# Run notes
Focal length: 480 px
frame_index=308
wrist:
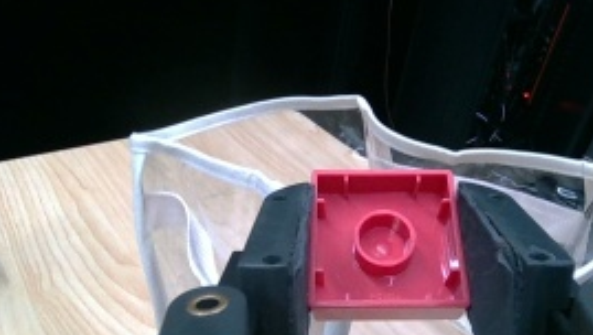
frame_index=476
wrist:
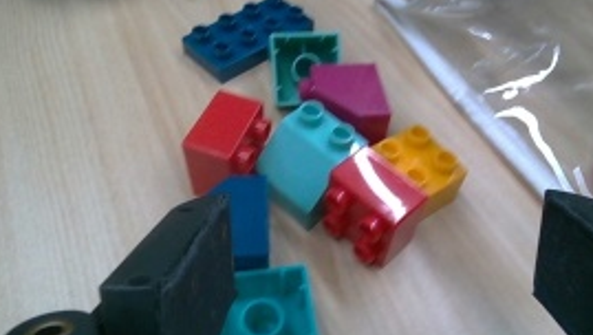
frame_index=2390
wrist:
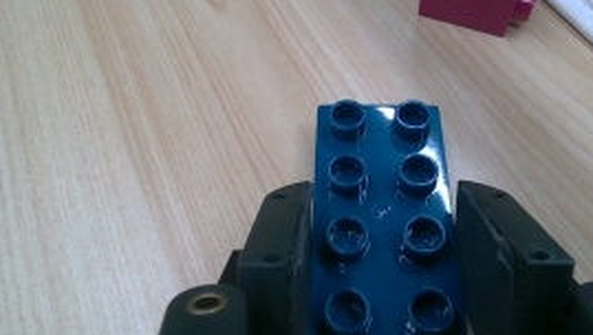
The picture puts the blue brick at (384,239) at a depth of 92 millimetres.
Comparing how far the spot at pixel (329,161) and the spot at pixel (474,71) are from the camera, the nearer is the spot at pixel (329,161).
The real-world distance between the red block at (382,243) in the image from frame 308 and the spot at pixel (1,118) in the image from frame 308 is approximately 1567 millimetres.
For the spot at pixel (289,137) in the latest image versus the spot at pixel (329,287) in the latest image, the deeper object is the spot at pixel (289,137) in the latest image.
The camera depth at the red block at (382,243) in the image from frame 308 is 94 millimetres.
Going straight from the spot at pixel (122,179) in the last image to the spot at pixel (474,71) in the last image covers 104 millimetres.
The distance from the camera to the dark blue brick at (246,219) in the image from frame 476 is 157 millimetres.
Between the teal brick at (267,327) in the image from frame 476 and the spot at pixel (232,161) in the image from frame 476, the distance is 59 millimetres.
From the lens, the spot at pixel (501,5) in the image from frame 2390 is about 139 millimetres away.
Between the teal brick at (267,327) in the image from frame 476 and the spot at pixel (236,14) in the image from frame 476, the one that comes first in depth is the teal brick at (267,327) in the image from frame 476.
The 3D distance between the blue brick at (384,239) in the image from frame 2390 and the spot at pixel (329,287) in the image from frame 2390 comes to 14 millimetres.
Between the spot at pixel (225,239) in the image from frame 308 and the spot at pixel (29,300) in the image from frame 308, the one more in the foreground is the spot at pixel (225,239) in the image from frame 308.
